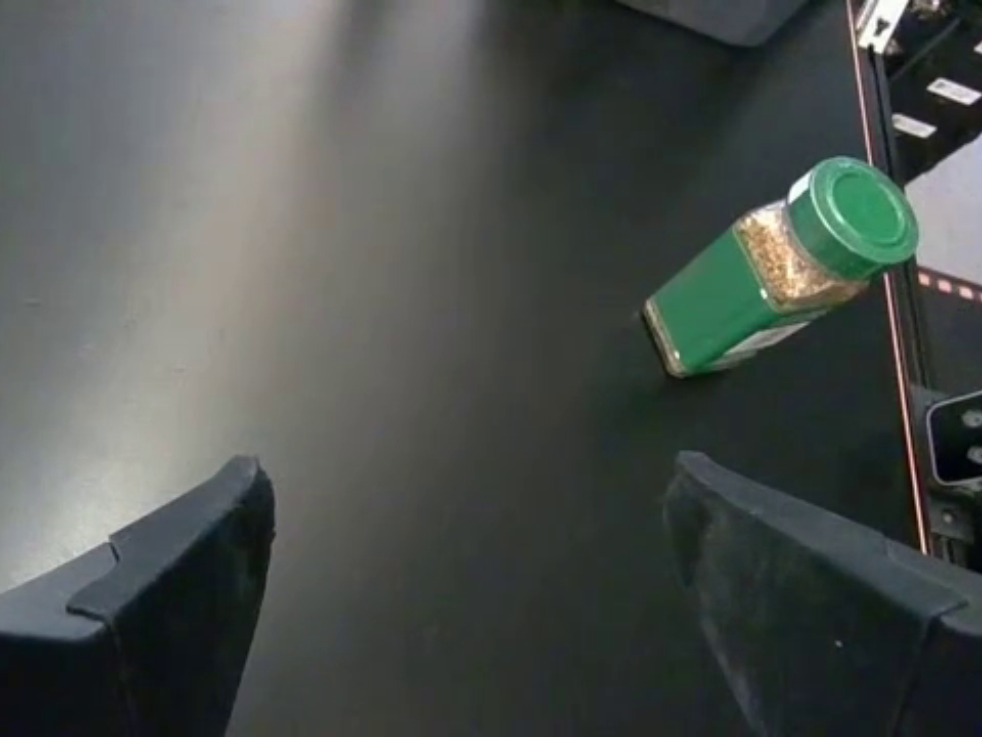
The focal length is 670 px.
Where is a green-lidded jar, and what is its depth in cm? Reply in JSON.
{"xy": [807, 246], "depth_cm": 23.6}
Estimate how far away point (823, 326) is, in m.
0.354
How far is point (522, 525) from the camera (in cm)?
27.2
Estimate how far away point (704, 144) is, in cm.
38.7
